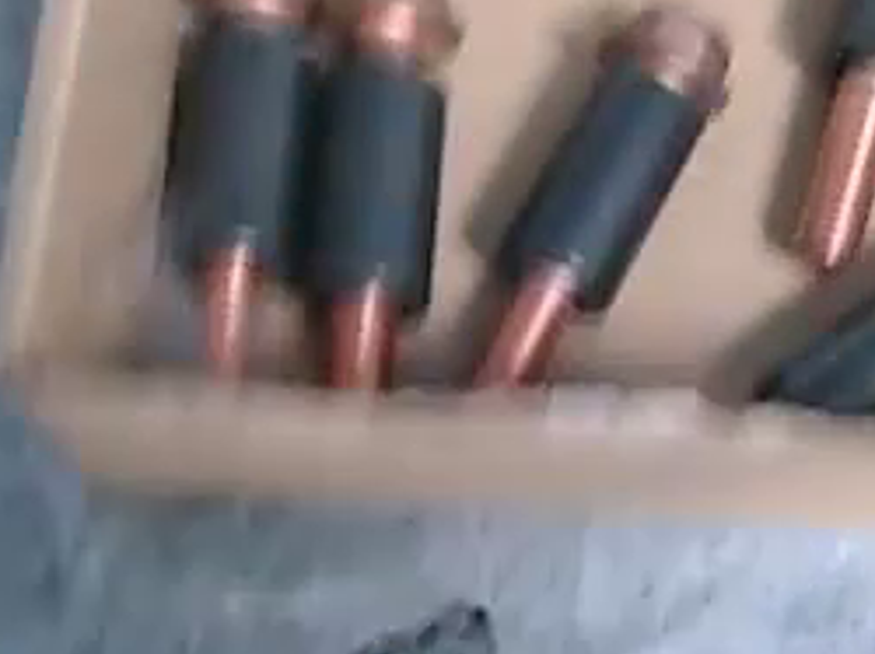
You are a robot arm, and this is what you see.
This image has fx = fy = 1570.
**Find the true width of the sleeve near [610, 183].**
About 1.7 centimetres, judging by the image.

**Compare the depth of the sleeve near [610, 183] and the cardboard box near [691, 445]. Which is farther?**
My answer is the sleeve.

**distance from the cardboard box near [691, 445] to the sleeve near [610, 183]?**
It's about 5.0 centimetres.

